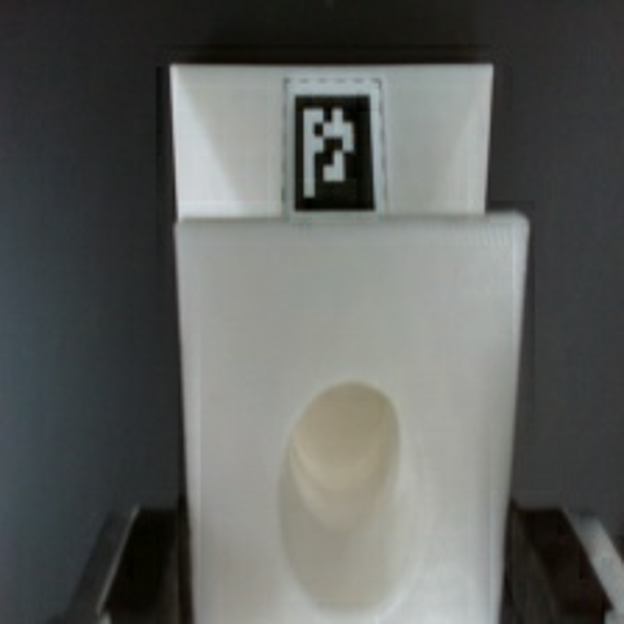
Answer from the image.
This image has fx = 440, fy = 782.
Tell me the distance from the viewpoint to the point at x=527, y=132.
Somewhere near 0.134 m.
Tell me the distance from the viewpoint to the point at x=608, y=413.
Somewhere near 0.148 m.
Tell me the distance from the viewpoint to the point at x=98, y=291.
Somewhere near 0.140 m.
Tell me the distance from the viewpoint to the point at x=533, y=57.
Somewhere near 0.131 m.
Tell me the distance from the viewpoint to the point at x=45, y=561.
Somewhere near 0.152 m.
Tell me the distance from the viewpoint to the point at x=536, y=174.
Somewhere near 0.136 m.
